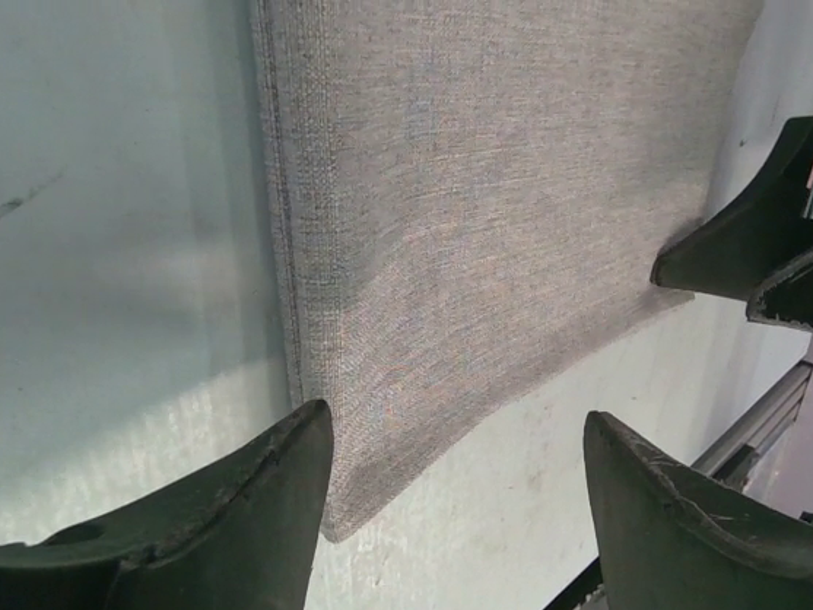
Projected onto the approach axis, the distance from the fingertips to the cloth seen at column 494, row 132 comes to 0.093 m.
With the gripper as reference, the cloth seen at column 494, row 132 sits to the right.
